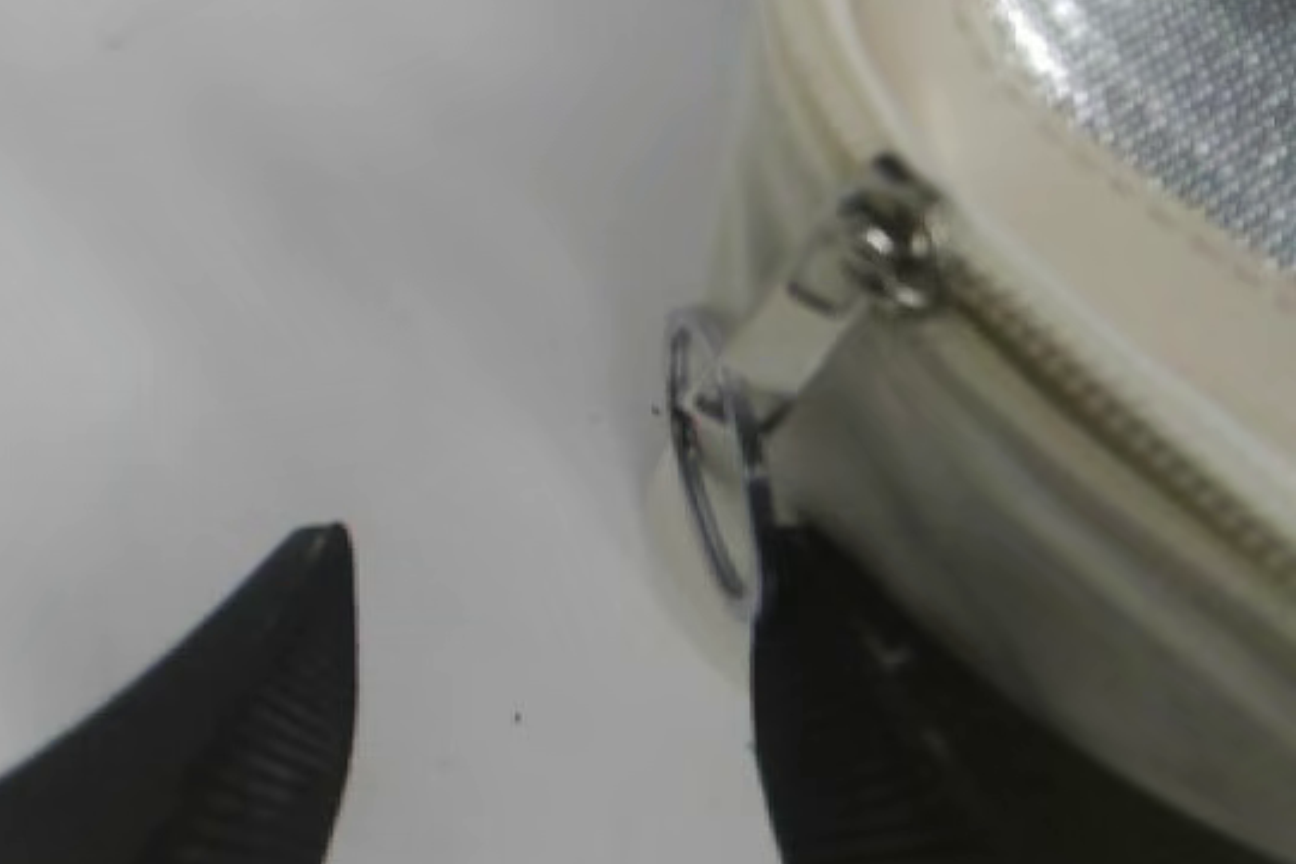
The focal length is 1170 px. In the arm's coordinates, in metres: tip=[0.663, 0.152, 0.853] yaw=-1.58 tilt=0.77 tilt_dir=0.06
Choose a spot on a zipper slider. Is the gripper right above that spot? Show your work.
Zipper slider: pixel (889, 247)
Going straight down, the gripper lands at: (581, 687)
Gap right in the picture ≈ 0.025 m
Gap up in the picture ≈ 0.019 m
Picture right, in the arm's axes = (cos(yaw), sin(yaw)) = (cos(-1.58), sin(-1.58)) = (-0.009, -1.000)
Picture up, in the arm's axes = (-sin(yaw), cos(yaw)) = (1.000, -0.009)
Move = gap right × picture right + gap up × picture up = 0.025 × (-0.009, -1.000) + 0.019 × (1.000, -0.009) = (0.019, -0.025) m
Target = tip + move = (0.663, 0.152) + (0.019, -0.025) = (0.682, 0.127) m
Length of the move = √(0.019² + (-0.025)²) = 0.031 m
Lined up (within 0.02 m)? 0.031 ≥ 0.02, so no
